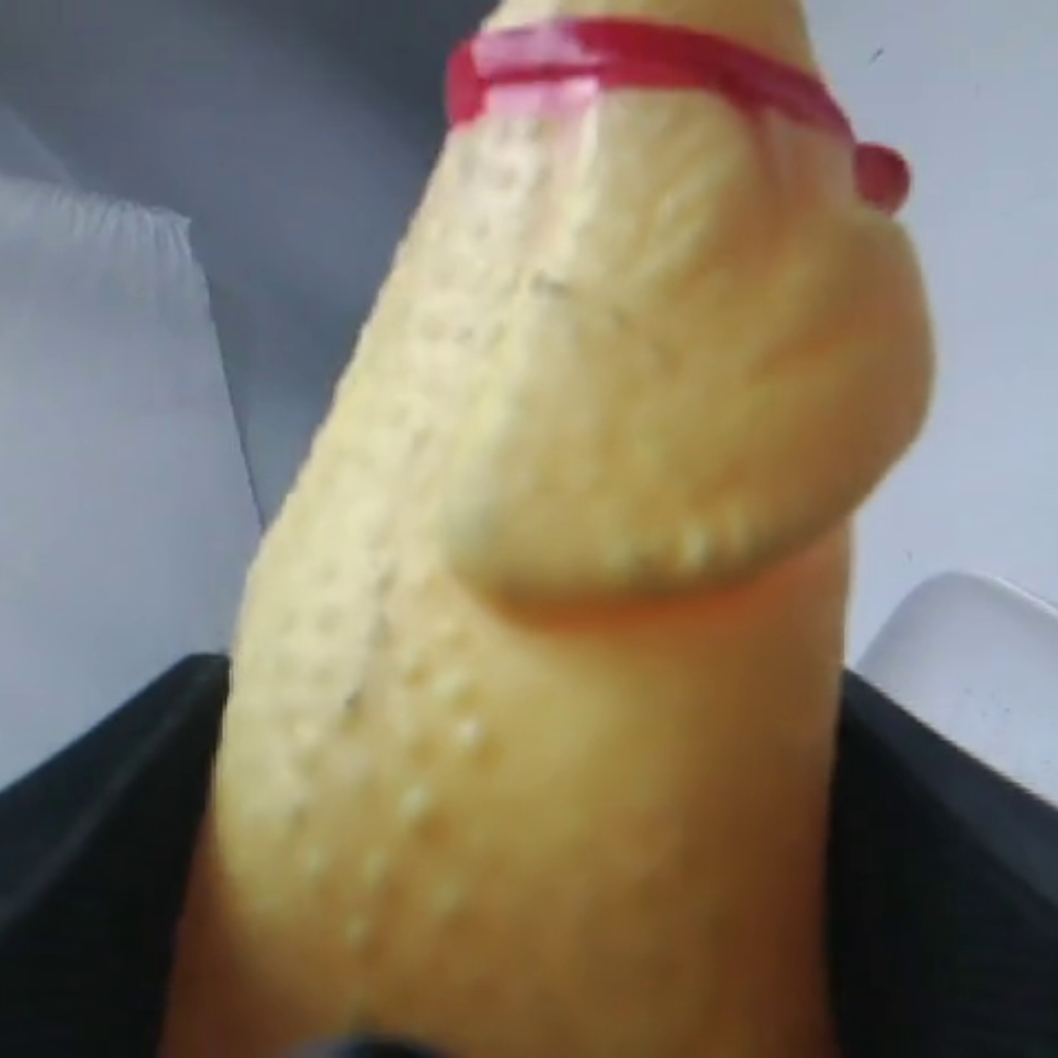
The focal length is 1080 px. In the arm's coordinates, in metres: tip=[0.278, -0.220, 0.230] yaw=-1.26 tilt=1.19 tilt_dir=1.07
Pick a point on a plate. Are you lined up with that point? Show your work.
Plate: at (1028, 684)
Going straight down, the gripper lands: right of the image
Offset right in the image ≈ -0.111 m
Offset up in the image ≈ 0.056 m
Image right, in the arm's axes = (cos(yaw), sin(yaw)) = (cos(-1.26), sin(-1.26)) = (0.306, -0.952)
Image up, in the arm's axes = (-sin(yaw), cos(yaw)) = (0.952, 0.306)
Move = offset right × image right + offset up × image up = -0.111 × (0.306, -0.952) + 0.056 × (0.952, 0.306) = (0.019, 0.123) m
Goal = tip + move = (0.278, -0.220) + (0.019, 0.123) = (0.297, -0.097) m
Distance to move = √(0.019² + 0.123²) = 0.124 m
Lined up (within 0.02 m)? 0.124 ≥ 0.02, so no
